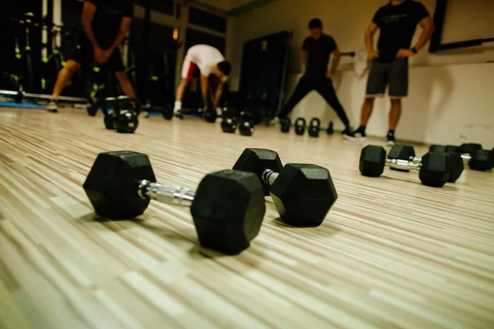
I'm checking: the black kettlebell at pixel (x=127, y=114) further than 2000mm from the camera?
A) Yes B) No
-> A)
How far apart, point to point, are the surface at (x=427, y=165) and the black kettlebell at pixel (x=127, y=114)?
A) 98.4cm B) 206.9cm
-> B)
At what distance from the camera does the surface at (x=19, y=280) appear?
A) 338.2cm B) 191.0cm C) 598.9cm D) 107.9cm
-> D)
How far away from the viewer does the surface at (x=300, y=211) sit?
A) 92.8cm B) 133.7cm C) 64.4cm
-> B)
